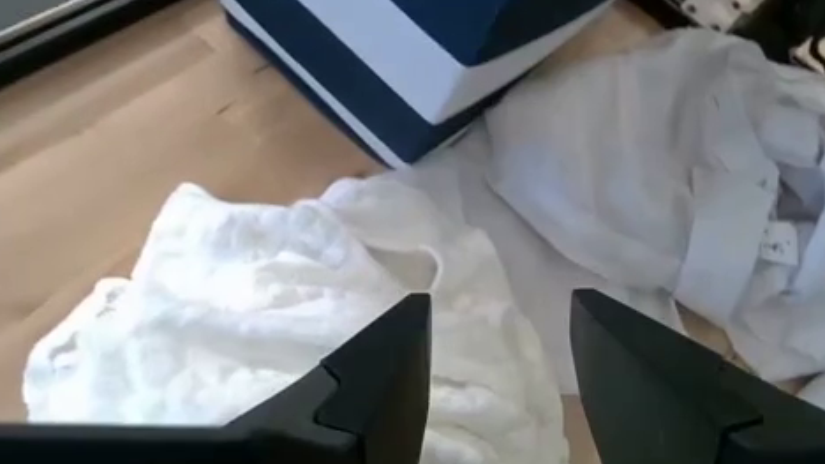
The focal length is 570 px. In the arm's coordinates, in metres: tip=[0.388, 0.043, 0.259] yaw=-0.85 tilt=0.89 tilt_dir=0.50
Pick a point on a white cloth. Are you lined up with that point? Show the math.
White cloth: pixel (265, 279)
Going straight down, the gripper lands at: (342, 463)
Error right in the picture ≈ -0.055 m
Error up in the picture ≈ 0.076 m
Picture right, in the arm's axes = (cos(yaw), sin(yaw)) = (cos(-0.85), sin(-0.85)) = (0.660, -0.751)
Picture up, in the arm's axes = (-sin(yaw), cos(yaw)) = (0.751, 0.660)
Move = error right · picture right + error up · picture up = -0.055 · (0.660, -0.751) + 0.076 · (0.751, 0.660) = (0.021, 0.091) m
Target = tip + move = (0.388, 0.043) + (0.021, 0.091) = (0.409, 0.134) m
Distance to move = √(0.021² + 0.091²) = 0.093 m
Lined up (within 0.02 m)? 0.093 ≥ 0.02, so no
